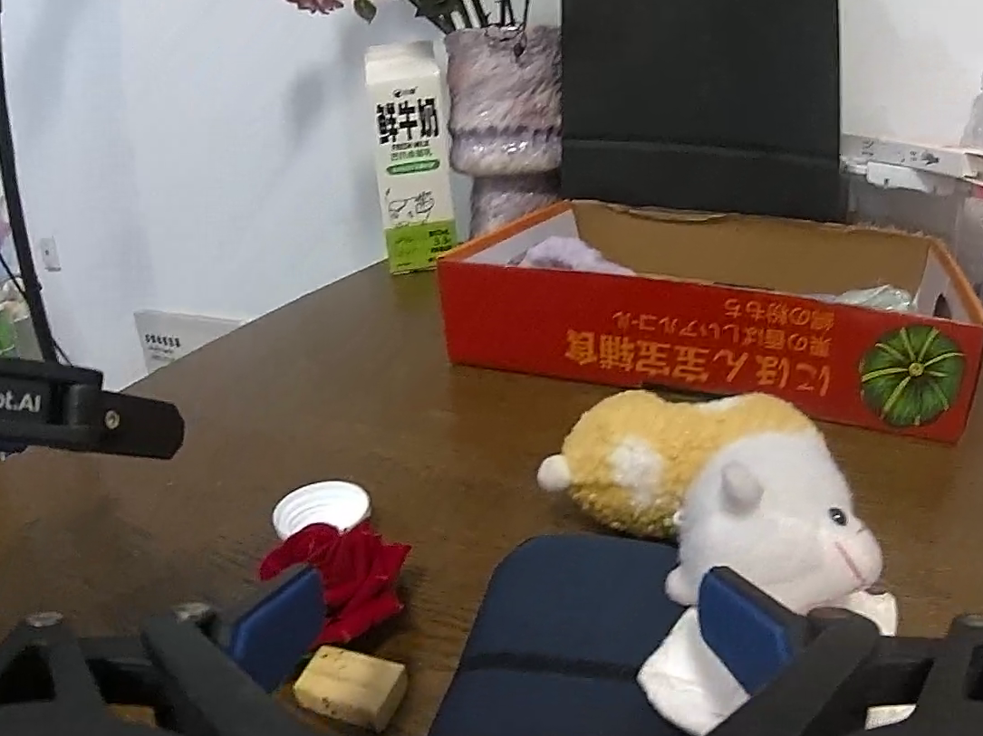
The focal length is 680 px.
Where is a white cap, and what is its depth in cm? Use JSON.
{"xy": [321, 502], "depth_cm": 27.2}
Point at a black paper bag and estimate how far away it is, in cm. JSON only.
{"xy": [698, 70], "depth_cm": 49.1}
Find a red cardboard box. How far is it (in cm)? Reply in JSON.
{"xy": [704, 350], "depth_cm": 35.4}
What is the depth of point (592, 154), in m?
0.566
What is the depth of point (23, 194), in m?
1.279
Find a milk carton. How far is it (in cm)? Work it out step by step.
Location: (412, 160)
Opposite edges: (376, 162), (448, 154)
Size in pixels = sqrt((448 - 376)**2 + (162 - 154)**2) = 72 px
True size ~ 6.8 cm
Depth = focal length * true size / size in pixels = 680 * 6.8 / 72 = 64.2 cm
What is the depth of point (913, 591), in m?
0.221
